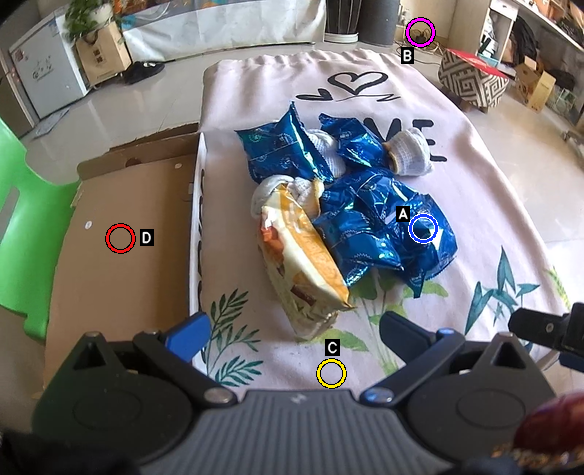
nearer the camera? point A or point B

Looking at point A and point B, the camera sits closer to point A.

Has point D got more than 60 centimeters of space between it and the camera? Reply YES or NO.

NO.

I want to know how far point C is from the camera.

From the lens, point C is about 22 centimeters away.

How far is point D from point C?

The direct distance between point D and point C works out to 28 centimeters.

